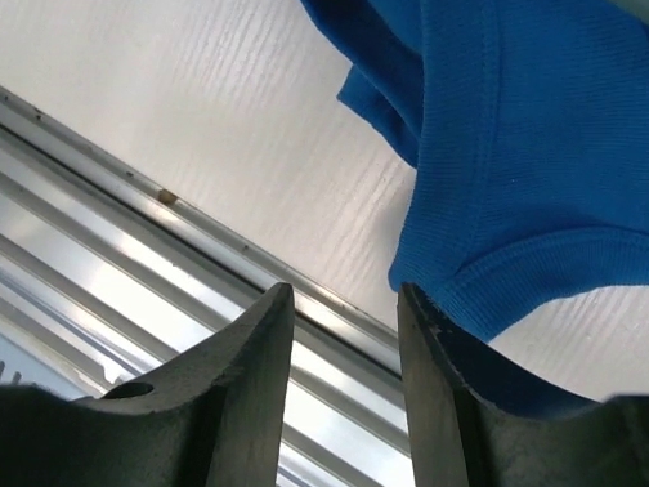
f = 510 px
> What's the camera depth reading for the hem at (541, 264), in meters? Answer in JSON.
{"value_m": 0.177}
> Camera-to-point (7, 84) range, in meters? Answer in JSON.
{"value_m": 0.254}
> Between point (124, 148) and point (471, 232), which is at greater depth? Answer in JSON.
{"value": "point (124, 148)"}
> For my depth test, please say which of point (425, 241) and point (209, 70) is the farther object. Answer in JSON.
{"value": "point (209, 70)"}
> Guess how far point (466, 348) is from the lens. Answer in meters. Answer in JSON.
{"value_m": 0.095}
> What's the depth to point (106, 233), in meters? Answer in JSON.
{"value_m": 0.253}
